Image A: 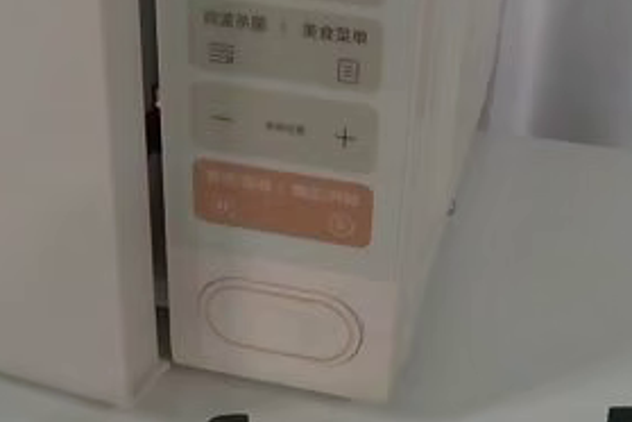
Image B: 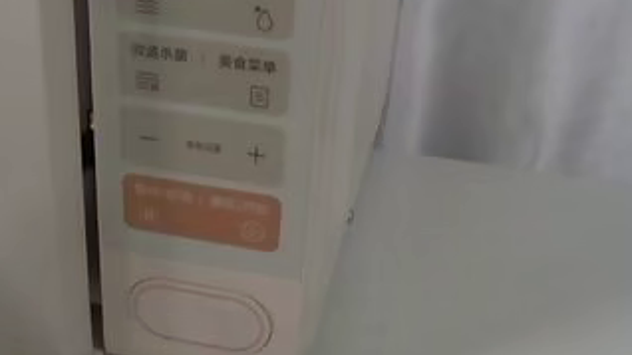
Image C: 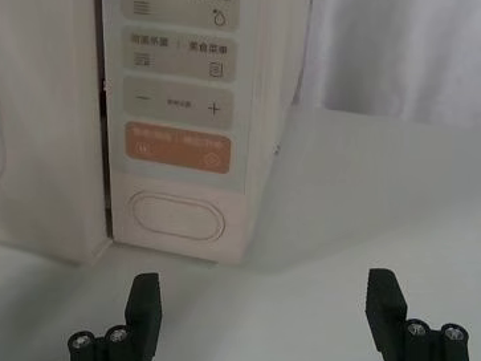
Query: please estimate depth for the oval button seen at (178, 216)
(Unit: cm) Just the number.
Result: 30.5
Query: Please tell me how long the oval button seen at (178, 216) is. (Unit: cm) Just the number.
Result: 5.8
